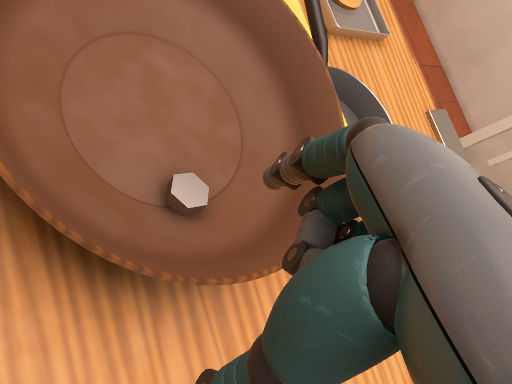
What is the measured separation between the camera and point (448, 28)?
10.270 feet

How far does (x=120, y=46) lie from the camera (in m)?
0.449

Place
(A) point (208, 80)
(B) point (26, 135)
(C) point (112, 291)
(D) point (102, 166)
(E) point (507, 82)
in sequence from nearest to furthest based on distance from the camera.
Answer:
1. (B) point (26, 135)
2. (C) point (112, 291)
3. (D) point (102, 166)
4. (A) point (208, 80)
5. (E) point (507, 82)

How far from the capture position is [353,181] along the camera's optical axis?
12.2cm

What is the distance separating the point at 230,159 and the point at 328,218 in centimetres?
31.5

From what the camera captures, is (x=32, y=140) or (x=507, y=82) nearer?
(x=32, y=140)

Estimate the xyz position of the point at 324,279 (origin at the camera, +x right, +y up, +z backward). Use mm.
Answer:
(16, -21, -100)

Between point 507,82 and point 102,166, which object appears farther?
point 507,82

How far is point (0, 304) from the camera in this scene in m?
0.317

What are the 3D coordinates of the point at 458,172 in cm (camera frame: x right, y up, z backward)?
(5.0, 0.5, -10.4)

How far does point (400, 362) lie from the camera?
1.794ft

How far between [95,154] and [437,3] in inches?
135.29

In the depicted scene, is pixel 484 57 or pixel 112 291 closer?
pixel 112 291

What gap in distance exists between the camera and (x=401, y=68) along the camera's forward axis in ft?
2.691

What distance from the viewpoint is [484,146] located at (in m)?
1.640

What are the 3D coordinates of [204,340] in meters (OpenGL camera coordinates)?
(-0.049, -0.141, -0.402)

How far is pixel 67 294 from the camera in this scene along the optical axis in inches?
13.63

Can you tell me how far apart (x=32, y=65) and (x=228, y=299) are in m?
0.284

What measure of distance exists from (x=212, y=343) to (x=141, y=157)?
19.3 centimetres

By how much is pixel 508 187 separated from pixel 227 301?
158.2 cm

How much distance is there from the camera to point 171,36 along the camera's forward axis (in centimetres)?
48.9

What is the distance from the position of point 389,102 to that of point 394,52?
0.140 m

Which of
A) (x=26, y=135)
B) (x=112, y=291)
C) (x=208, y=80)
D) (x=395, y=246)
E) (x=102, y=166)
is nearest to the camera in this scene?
(x=395, y=246)
